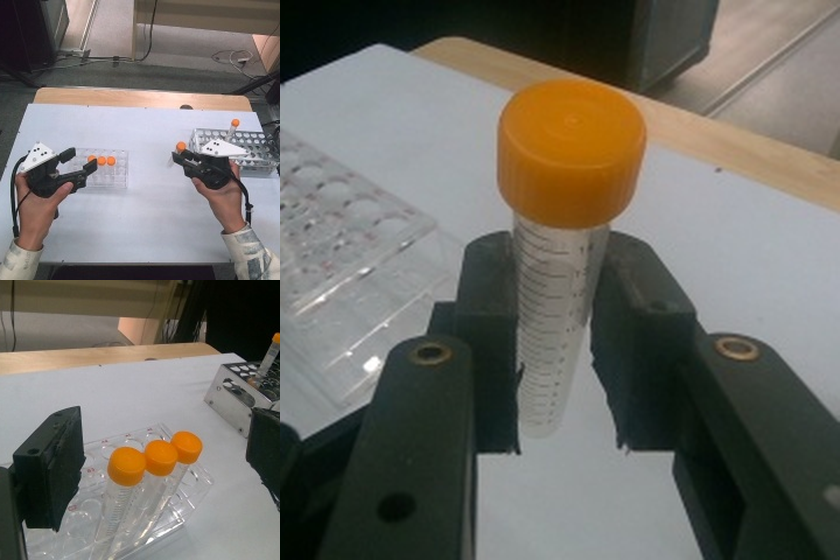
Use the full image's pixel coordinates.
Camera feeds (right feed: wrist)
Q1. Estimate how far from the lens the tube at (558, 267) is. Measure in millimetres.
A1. approx. 75 millimetres

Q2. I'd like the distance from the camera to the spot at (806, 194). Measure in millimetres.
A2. approx. 407 millimetres

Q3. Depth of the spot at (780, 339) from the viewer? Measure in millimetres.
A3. approx. 282 millimetres

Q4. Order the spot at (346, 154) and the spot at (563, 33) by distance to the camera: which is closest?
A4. the spot at (346, 154)

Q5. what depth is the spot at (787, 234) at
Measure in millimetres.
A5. approx. 340 millimetres

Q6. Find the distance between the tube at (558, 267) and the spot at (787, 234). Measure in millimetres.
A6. approx. 304 millimetres

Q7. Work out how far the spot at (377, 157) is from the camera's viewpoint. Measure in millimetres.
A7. approx. 394 millimetres

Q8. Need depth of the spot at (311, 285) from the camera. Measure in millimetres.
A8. approx. 207 millimetres

